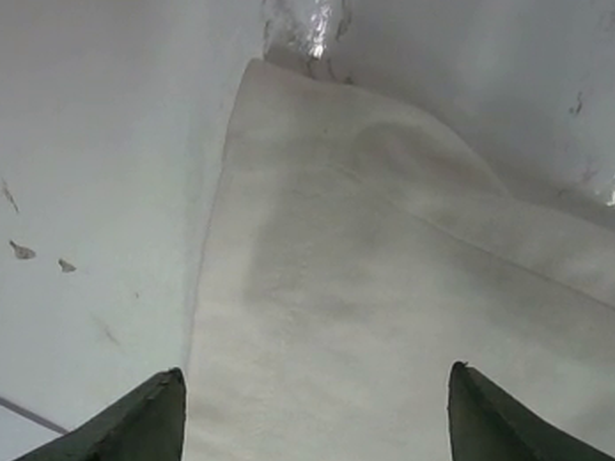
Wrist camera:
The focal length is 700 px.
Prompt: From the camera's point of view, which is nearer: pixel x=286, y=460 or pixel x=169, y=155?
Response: pixel x=169, y=155

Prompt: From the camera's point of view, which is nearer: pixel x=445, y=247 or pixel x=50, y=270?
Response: pixel x=445, y=247

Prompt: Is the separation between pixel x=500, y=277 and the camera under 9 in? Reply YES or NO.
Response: YES

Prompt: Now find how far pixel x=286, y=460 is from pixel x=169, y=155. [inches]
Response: about 3.8 in

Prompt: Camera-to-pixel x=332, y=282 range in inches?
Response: about 7.1 in

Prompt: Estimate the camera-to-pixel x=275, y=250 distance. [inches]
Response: about 7.1 in

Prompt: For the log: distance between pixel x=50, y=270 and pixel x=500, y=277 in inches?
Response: about 4.9 in

